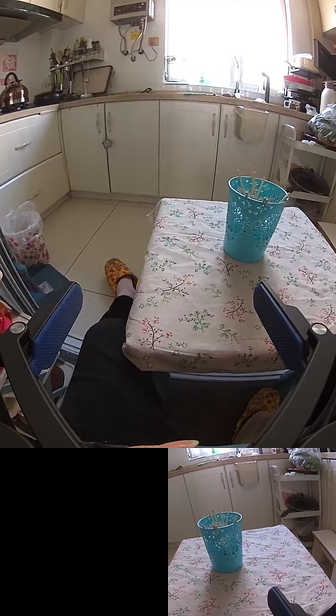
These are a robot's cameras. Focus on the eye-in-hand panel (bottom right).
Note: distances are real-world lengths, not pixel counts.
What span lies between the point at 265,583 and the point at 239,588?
0.071 meters

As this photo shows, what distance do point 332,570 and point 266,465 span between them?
0.927 metres

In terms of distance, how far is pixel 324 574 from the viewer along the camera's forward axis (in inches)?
15.81

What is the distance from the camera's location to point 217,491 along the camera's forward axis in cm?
128.1

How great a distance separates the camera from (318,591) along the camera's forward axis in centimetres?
34.8

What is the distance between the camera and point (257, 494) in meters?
1.317

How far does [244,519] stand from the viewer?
4.635 feet

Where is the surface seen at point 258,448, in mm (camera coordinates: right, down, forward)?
(132, -913, 1541)

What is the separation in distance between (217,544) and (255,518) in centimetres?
102.7

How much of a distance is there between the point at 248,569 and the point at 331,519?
861mm

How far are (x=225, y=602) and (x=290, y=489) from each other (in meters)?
1.131

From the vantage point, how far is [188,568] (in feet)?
1.576

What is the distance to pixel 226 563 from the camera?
1.433 feet

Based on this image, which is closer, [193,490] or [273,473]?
[273,473]

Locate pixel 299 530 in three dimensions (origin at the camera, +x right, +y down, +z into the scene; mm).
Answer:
(397, -17, 1236)

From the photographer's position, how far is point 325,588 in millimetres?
348

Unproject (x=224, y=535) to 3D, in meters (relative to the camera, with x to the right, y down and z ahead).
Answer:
(-0.071, 0.009, 0.393)

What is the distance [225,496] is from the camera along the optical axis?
1305mm

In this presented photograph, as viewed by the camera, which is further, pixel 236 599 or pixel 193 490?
pixel 193 490

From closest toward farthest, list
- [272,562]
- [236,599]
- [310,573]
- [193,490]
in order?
[236,599]
[310,573]
[272,562]
[193,490]

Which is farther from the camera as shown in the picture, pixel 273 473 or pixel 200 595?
pixel 273 473

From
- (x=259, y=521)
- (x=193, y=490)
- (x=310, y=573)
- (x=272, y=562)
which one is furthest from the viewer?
(x=259, y=521)

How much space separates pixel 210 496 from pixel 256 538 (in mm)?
826
